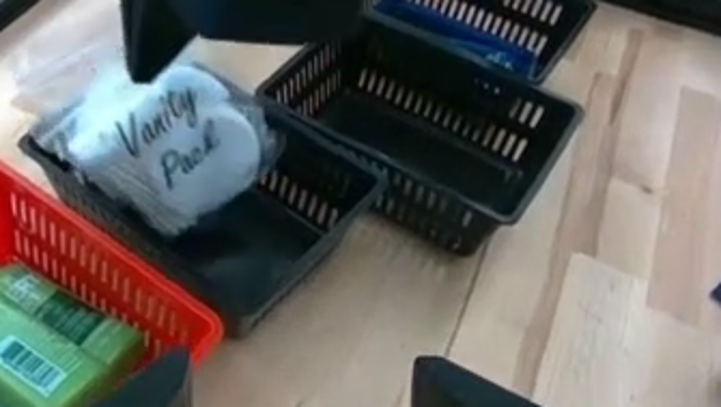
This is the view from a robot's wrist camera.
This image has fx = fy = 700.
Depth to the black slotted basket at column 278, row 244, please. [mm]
about 382 millimetres
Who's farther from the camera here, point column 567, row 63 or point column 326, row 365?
point column 567, row 63
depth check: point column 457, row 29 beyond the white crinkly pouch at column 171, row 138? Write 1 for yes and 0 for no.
1
